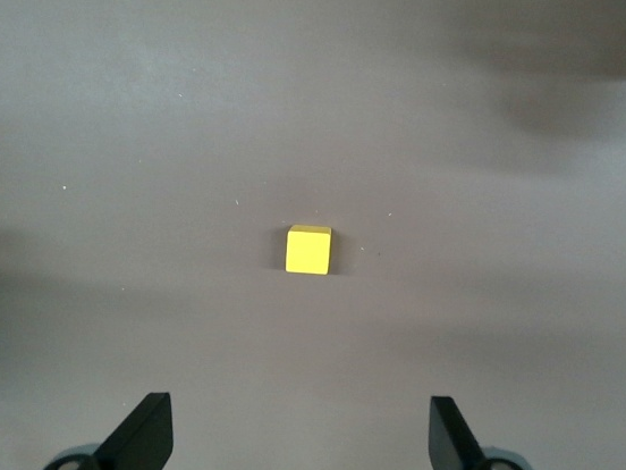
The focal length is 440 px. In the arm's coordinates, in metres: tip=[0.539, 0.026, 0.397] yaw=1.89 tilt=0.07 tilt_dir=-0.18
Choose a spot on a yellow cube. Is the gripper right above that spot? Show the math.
Yellow cube: at (310, 242)
Spot straight below the gripper: (332, 244)
Offset right in the picture: about -0.025 m
Offset up in the picture: about 0.003 m
Picture right, in the arm's axes = (cos(yaw), sin(yaw)) = (cos(1.89), sin(1.89)) = (-0.314, 0.949)
Picture up, in the arm's axes = (-sin(yaw), cos(yaw)) = (-0.949, -0.314)
Move = offset right * picture right + offset up * picture up = -0.025 * (-0.314, 0.949) + 0.003 * (-0.949, -0.314) = (0.005, -0.025) m
Target = tip + move = (0.539, 0.026) + (0.005, -0.025) = (0.544, 0.001) m
Length of the move = sqrt(0.005^2 + (-0.025)^2) = 0.025 m
Lined up (within 0.02 m)? 0.025 >= 0.02, so no
